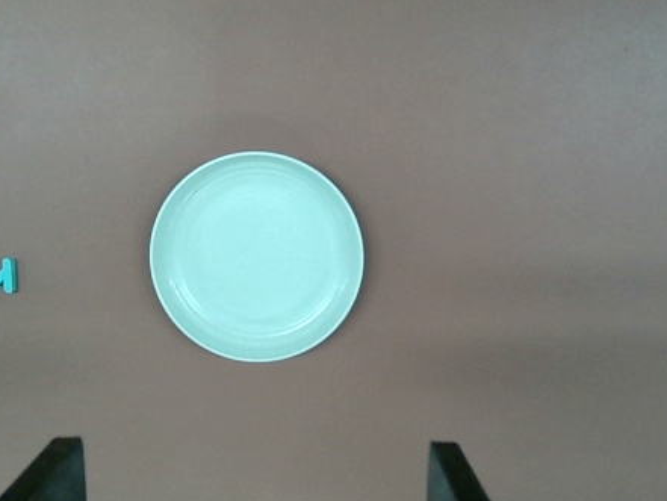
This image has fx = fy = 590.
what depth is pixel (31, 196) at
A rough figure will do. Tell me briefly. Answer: I'd estimate 22 in.
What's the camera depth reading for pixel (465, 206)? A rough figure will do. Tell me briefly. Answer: The camera is 22 in from pixel (465, 206).
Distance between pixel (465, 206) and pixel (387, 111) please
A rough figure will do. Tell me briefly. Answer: My estimate is 5 in.
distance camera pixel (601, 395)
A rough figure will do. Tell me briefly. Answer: Somewhere near 23 in.
